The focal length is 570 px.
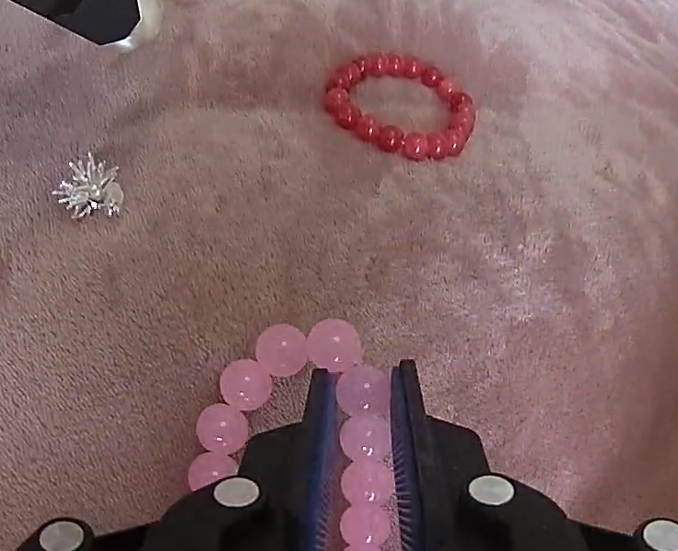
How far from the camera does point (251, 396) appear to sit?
14.3 cm

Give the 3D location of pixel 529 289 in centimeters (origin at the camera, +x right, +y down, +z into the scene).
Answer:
(6.6, 0.5, 19.0)

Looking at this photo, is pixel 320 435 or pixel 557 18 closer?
pixel 320 435

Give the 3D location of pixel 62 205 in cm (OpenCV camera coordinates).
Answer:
(-8.3, -2.0, 15.5)

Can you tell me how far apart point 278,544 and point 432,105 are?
8.06 inches

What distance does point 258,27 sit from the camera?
0.227 meters

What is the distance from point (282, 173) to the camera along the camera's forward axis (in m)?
0.189

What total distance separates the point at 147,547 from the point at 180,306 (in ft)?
0.294

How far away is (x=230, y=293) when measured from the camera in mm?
158

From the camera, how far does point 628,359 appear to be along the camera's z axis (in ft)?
0.622

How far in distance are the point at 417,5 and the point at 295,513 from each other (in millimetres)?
271

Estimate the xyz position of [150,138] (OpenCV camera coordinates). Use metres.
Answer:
(-0.064, -0.045, 0.180)

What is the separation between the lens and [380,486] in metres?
0.121

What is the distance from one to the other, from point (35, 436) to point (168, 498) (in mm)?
36

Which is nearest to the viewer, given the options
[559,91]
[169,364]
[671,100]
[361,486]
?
[361,486]

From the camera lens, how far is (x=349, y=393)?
0.402 ft

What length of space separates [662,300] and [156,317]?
19.5 cm

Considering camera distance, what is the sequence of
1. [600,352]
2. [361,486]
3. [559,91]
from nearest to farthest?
[361,486] < [600,352] < [559,91]

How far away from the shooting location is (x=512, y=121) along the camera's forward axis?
24.6cm

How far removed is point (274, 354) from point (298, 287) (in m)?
0.026

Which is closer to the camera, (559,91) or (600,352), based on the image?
(600,352)

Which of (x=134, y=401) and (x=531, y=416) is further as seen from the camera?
(x=531, y=416)

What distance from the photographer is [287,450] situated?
97 millimetres
